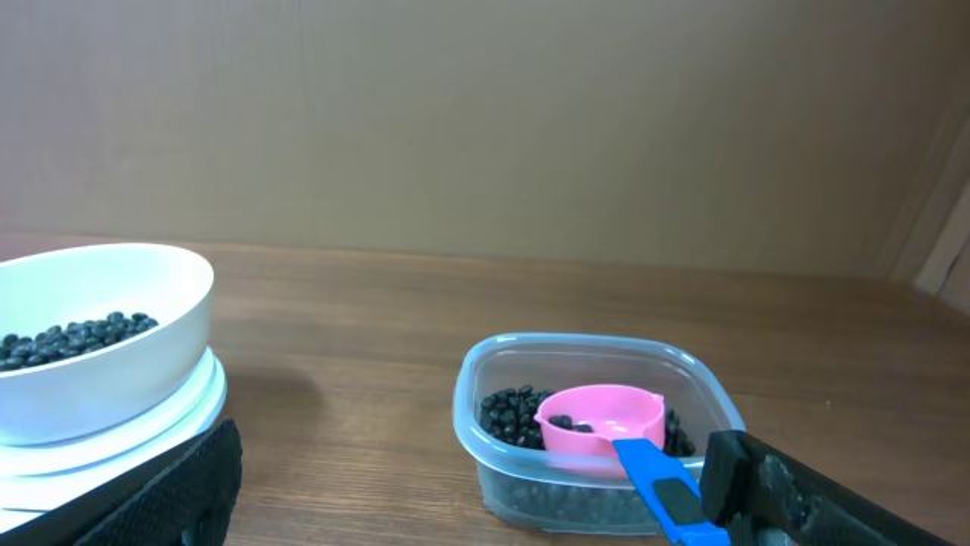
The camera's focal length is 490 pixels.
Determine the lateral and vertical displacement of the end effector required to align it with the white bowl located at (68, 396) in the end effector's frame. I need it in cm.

Left by 21.5 cm, down by 9.3 cm.

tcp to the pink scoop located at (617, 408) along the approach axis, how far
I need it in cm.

Roughly 18.4 cm.

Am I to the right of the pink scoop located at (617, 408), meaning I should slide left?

Nope.

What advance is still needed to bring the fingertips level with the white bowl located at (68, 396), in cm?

Roughly 13.1 cm.

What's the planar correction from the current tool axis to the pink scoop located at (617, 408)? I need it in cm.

Right by 8.9 cm, down by 14.4 cm.

